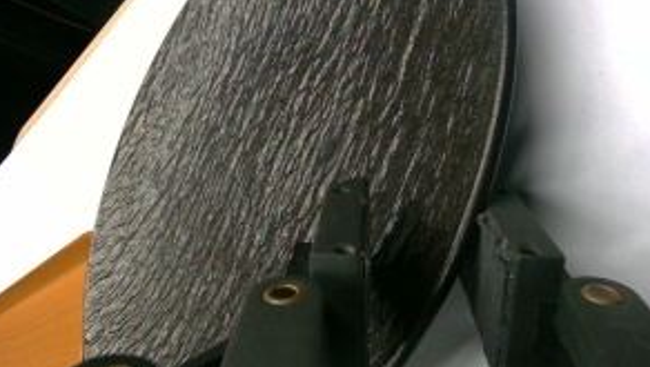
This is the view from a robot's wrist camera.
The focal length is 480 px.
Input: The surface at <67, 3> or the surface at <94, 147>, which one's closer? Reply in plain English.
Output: That's the surface at <94, 147>.
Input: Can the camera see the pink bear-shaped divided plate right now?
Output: nope
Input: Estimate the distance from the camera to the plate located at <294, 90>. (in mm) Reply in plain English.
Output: That's 161 millimeters.
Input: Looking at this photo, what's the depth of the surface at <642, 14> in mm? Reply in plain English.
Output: 96 millimeters from the camera.
